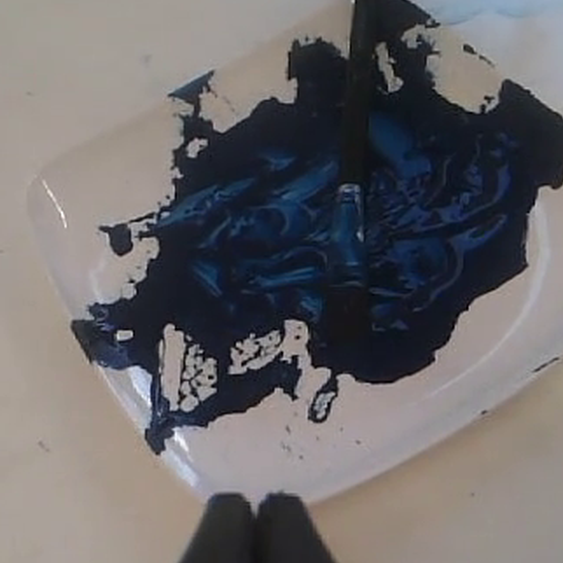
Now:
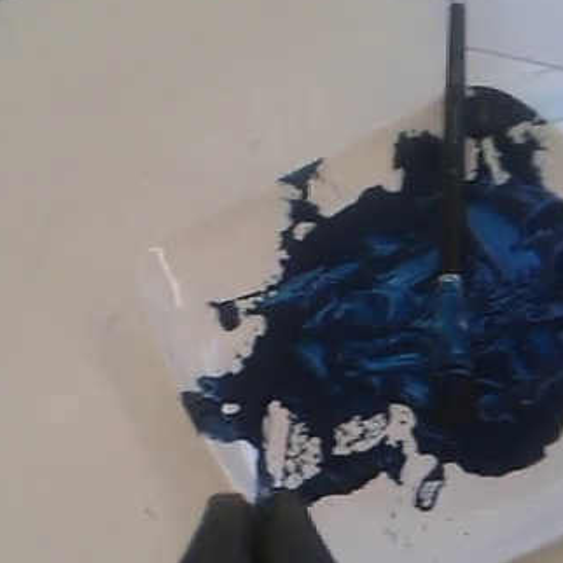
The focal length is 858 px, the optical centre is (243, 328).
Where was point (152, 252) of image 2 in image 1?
[39, 177]
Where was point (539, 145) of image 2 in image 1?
[432, 50]
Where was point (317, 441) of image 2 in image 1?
[212, 362]
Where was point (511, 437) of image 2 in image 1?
[402, 345]
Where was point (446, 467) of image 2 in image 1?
[340, 378]
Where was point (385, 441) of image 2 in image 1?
[280, 357]
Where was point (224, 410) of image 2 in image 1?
[117, 337]
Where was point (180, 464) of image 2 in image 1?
[75, 392]
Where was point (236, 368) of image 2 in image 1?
[129, 293]
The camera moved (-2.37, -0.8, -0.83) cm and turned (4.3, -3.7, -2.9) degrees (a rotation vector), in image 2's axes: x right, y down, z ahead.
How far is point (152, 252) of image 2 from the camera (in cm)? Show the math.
Same point in image 1: (39, 177)
Lens distortion: small
Without the rotation = (39, 177) rotated by (-4.3, 3.7, 2.9) degrees = (105, 236)
Disparity in x = 105 - 152 = -47 px
Pixels from centre = 105 - 243 = -138 px
Depth = (focal length × move right - pixels from centre × move ahead) / disparity = (858 × (-2.37) - (-138) × (-0.83)) / (-47) = (-2033.46 - 114.54) / (-47) = -2148 / (-47) = 45.7 cm
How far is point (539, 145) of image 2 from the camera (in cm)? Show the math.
Same point in image 1: (432, 50)
Lens distortion: small
Without the rotation = (432, 50) rotated by (-4.3, 3.7, 2.9) degrees = (499, 127)
Disparity in x = 499 - 539 = -40 px
Pixels from centre = 499 - 243 = 256 px
Depth = (focal length × move right - pixels from centre × move ahead) / disparity = (858 × (-2.37) - 256 × (-0.83)) / (-40) = (-2033.46 - (-212.48)) / (-40) = -1820.98 / (-40) = 45.5 cm
